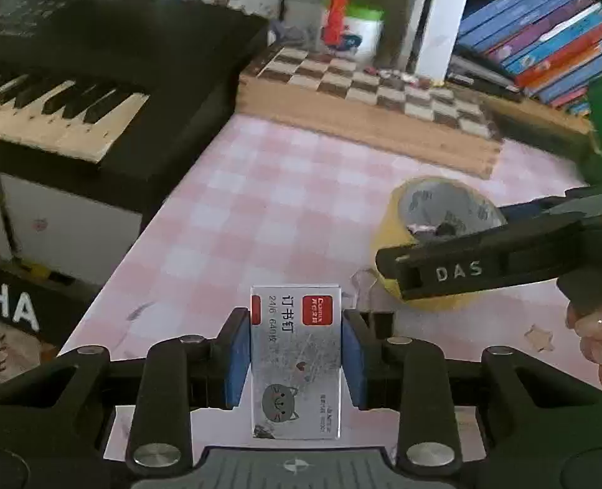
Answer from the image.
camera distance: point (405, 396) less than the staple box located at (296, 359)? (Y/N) Y.
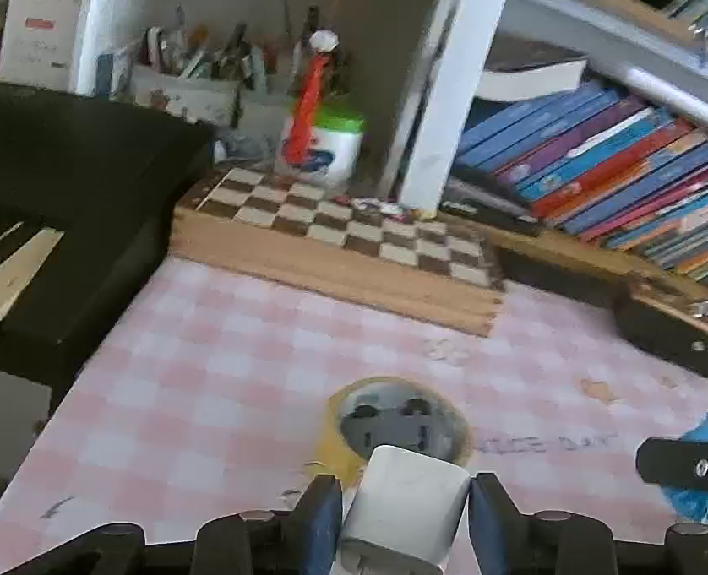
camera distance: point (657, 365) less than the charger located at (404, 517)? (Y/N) N.
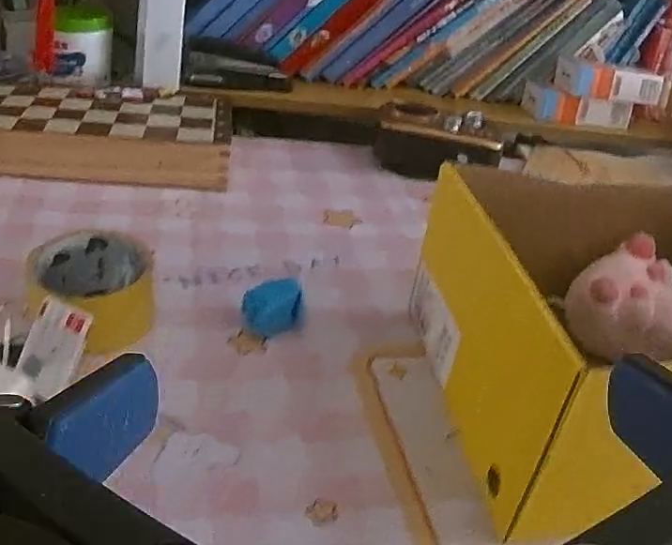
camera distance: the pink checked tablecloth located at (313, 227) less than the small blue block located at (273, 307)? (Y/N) N.
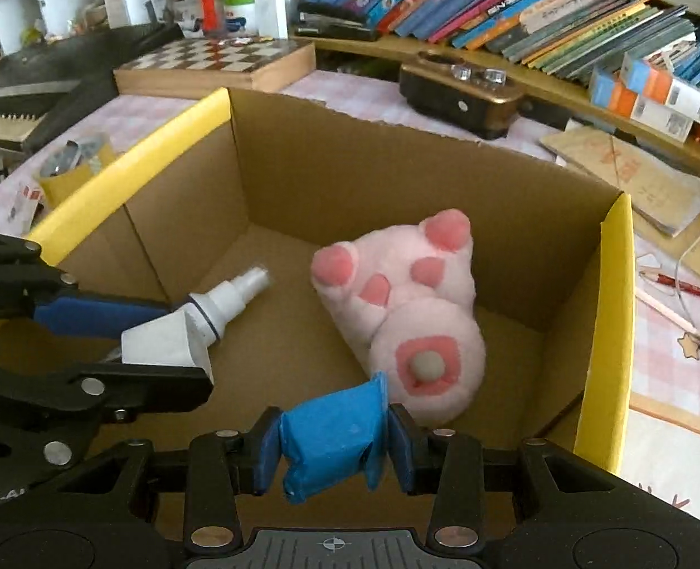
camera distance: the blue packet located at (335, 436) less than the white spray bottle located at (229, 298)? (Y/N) Y.
